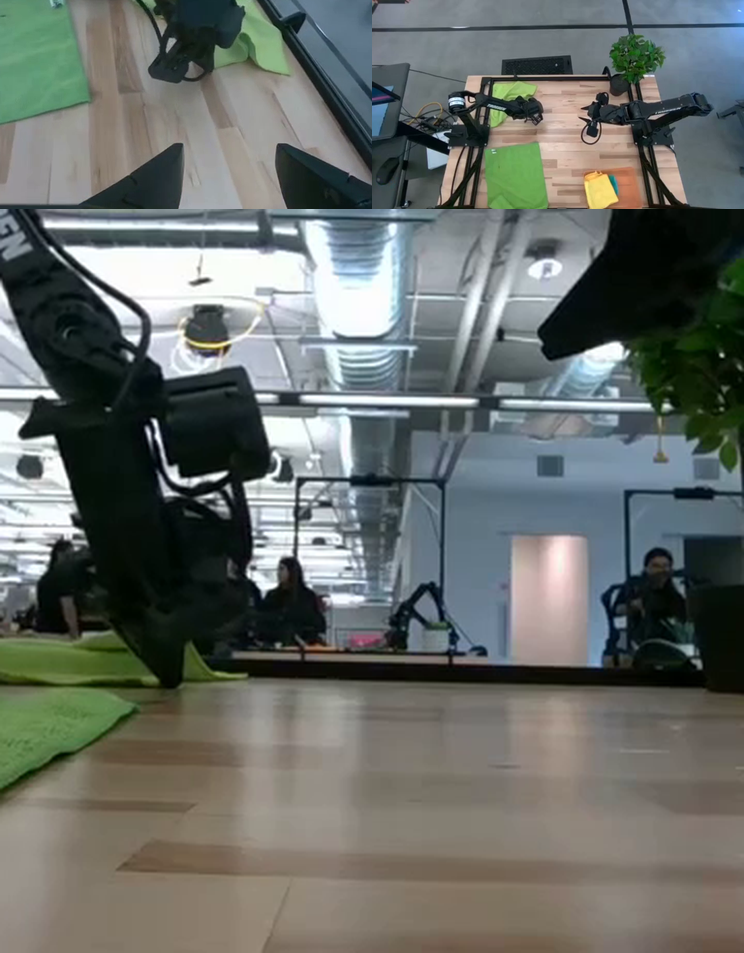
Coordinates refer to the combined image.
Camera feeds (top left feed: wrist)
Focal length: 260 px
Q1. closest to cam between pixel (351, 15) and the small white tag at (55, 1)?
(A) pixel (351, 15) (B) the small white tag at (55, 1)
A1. B

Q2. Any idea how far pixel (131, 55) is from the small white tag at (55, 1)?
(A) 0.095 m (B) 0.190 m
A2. B

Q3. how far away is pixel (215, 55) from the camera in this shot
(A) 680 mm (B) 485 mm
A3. B

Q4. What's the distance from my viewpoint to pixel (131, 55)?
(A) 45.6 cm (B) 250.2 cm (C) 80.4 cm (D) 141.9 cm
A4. A

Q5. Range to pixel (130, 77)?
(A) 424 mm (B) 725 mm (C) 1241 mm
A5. A

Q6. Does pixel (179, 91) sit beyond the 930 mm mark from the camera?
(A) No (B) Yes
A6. A

